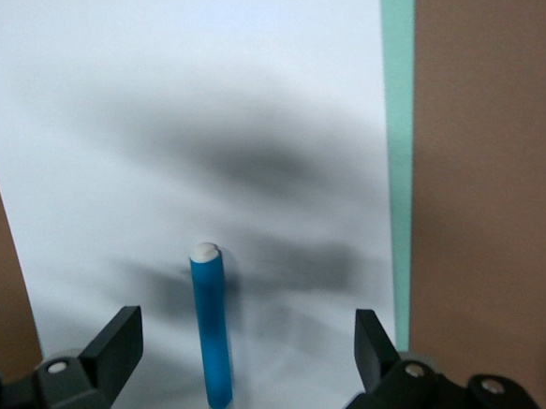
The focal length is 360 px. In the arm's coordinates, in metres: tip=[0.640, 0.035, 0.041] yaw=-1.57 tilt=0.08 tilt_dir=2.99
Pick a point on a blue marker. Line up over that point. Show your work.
Blue marker: at (205, 258)
Going straight down, the gripper lands at: (256, 276)
Gap right in the image ~ -0.027 m
Gap up in the image ~ 0.015 m
Image right, in the arm's axes = (cos(yaw), sin(yaw)) = (cos(-1.57), sin(-1.57)) = (0.001, -1.000)
Image up, in the arm's axes = (-sin(yaw), cos(yaw)) = (1.000, 0.001)
Move = gap right * image right + gap up * image up = -0.027 * (0.001, -1.000) + 0.015 * (1.000, 0.001) = (0.015, 0.027) m
Goal = tip + move = (0.640, 0.035) + (0.015, 0.027) = (0.655, 0.062) m
Length of the move = sqrt(0.015**2 + 0.027**2) = 0.031 m
Lined up before moving (within 0.02 m)? 0.031 >= 0.02, so no
